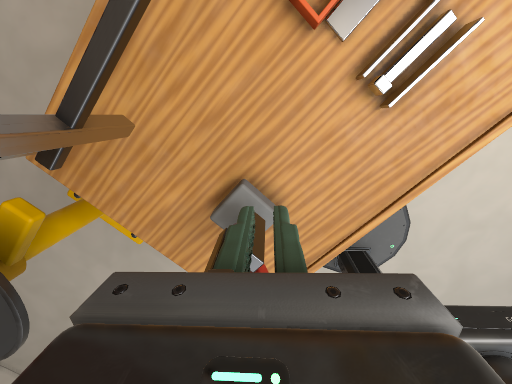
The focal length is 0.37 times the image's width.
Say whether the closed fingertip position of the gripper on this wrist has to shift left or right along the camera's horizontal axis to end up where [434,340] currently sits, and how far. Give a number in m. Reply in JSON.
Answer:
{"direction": "right", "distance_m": 0.037}

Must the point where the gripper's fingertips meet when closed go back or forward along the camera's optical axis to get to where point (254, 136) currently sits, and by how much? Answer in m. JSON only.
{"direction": "forward", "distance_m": 0.286}

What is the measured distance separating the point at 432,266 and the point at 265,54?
1765 mm

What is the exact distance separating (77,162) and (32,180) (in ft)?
4.481

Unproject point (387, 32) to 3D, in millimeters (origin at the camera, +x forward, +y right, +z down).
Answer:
(370, 239, -290)

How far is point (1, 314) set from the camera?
0.447 metres

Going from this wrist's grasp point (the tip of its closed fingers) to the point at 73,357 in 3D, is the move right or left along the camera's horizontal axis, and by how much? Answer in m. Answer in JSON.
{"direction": "left", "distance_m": 0.051}

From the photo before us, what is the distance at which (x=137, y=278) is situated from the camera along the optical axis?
74mm

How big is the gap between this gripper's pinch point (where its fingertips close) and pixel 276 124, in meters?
0.323

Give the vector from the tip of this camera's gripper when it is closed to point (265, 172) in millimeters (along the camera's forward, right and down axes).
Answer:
(314, 16, -66)

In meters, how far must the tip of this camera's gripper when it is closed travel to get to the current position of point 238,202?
0.291

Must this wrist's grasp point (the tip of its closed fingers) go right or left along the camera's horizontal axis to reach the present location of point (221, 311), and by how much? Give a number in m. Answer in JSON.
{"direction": "left", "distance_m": 0.017}

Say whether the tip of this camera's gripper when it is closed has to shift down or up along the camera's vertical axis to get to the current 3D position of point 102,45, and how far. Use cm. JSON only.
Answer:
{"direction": "up", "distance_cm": 17.5}

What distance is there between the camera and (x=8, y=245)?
1.953ft

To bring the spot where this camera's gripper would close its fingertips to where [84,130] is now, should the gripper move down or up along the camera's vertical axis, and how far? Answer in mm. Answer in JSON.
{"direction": "up", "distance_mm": 100}

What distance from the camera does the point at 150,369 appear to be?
0.152 ft

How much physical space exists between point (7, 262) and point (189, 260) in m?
0.571

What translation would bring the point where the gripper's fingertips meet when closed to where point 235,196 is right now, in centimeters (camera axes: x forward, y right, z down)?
(28.3, -5.1, -1.0)

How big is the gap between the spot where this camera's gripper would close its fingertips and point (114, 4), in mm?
256

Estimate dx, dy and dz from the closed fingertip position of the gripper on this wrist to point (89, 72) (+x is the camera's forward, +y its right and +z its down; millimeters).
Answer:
(63, -191, -152)
